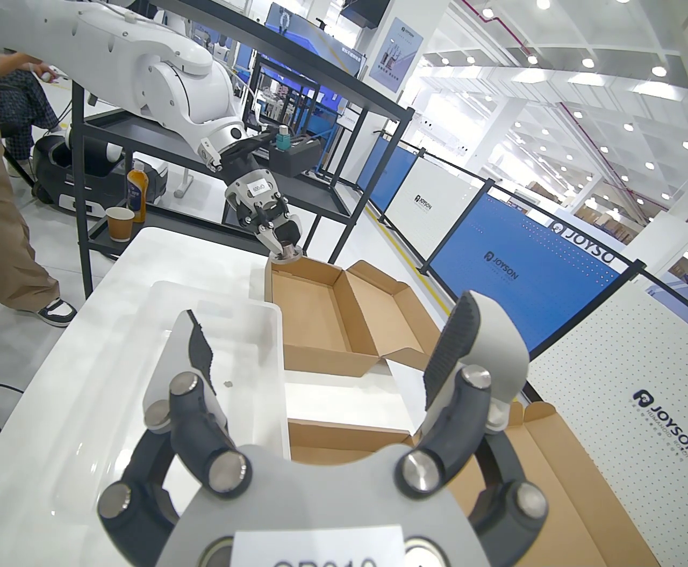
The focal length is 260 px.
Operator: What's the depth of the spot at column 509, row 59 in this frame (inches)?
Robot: The depth is 147.7 inches.
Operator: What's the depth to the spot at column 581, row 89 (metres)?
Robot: About 3.221 metres.
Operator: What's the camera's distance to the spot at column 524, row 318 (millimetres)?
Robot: Its depth is about 1896 millimetres.
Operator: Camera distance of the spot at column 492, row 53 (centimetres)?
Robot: The depth is 370.9 centimetres.
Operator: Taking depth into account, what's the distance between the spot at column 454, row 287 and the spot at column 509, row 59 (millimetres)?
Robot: Approximately 4025 millimetres.
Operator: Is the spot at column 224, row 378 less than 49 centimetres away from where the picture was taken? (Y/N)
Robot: Y
